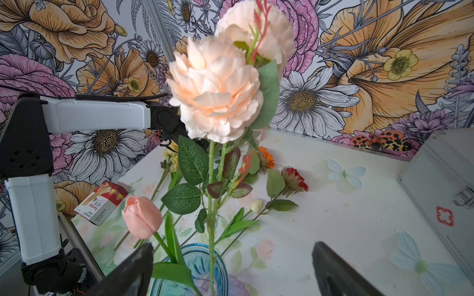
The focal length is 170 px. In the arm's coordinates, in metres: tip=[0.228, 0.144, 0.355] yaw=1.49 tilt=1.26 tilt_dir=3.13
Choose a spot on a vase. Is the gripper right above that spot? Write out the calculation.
Vase: at (202, 261)
Spot straight below the gripper: below the image
Gap right in the image ≈ -0.075 m
Gap up in the image ≈ 0.036 m
Image right, in the arm's axes = (cos(yaw), sin(yaw)) = (cos(1.49), sin(1.49)) = (0.081, 0.997)
Image up, in the arm's axes = (-sin(yaw), cos(yaw)) = (-0.997, 0.081)
Move = gap right * image right + gap up * image up = -0.075 * (0.081, 0.997) + 0.036 * (-0.997, 0.081) = (-0.042, -0.072) m
New position = tip + move = (0.228, 0.144) + (-0.042, -0.072) = (0.186, 0.072) m
Distance to move = sqrt((-0.042)^2 + (-0.072)^2) = 0.083 m
Lined up (within 0.02 m)? 0.083 >= 0.02, so no
